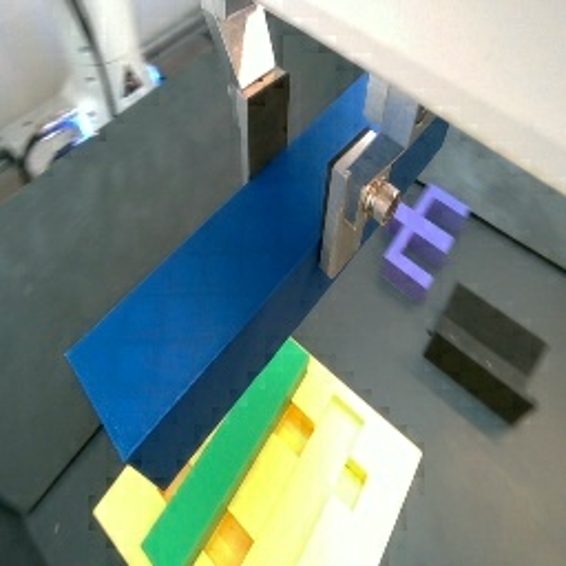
<question>Depth to the point at column 38, row 357, please. Give it in centimetres.</question>
<answer>About 37.4cm.</answer>
<question>Depth to the point at column 483, row 308, please. Give it in centimetres.</question>
<answer>About 45.5cm.</answer>
<question>Depth to the point at column 65, row 288, please. Give it in centimetres.</question>
<answer>About 38.9cm.</answer>
<question>Depth to the point at column 118, row 160, please. Give it in centimetres.</question>
<answer>About 42.5cm.</answer>
<question>Depth to the point at column 292, row 304, please. Give it in centimetres.</question>
<answer>About 15.8cm.</answer>
<question>Depth to the point at column 226, row 339, please. Give it in centimetres.</question>
<answer>About 13.1cm.</answer>
<question>What is the depth value of the point at column 281, row 80? Give it in centimetres.</question>
<answer>About 15.3cm.</answer>
